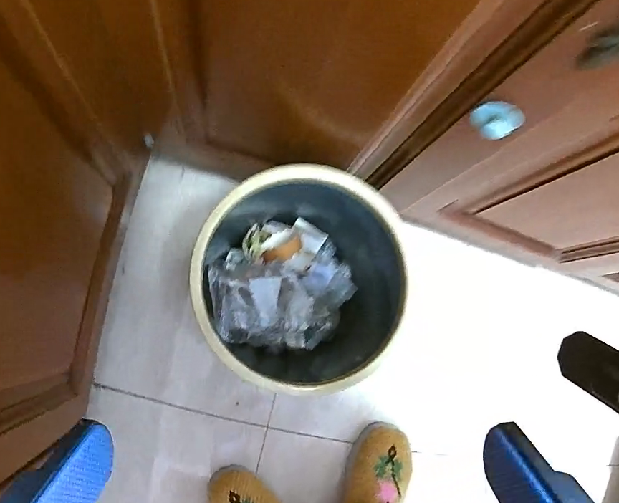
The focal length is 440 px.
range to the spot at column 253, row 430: 67.8 centimeters
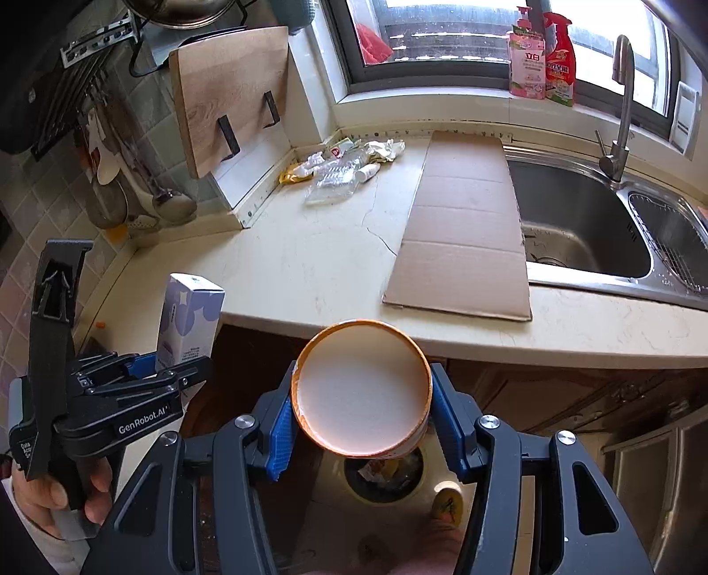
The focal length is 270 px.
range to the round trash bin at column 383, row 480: 88.8 centimeters
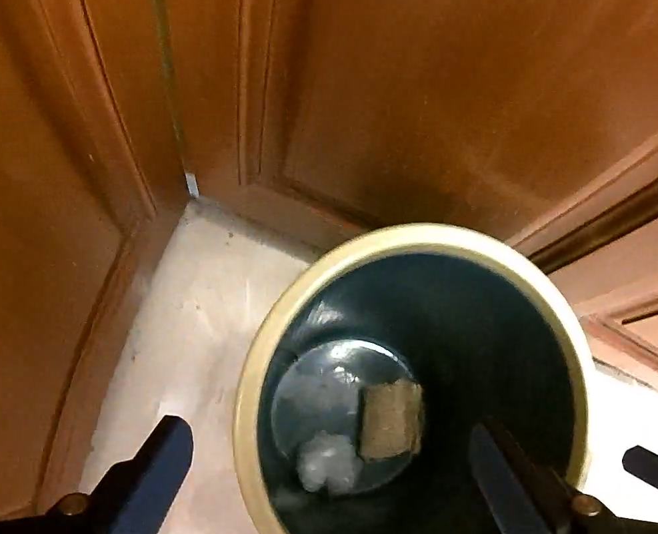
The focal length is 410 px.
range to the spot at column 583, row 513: 6.5 centimeters
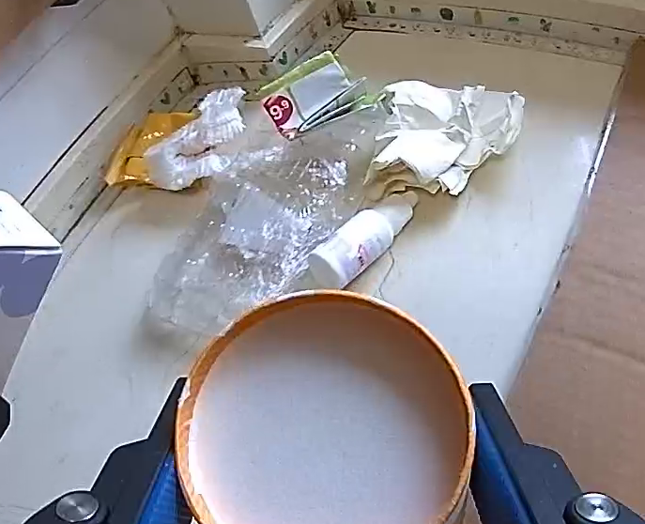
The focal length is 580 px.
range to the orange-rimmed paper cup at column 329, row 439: 11.0 centimeters
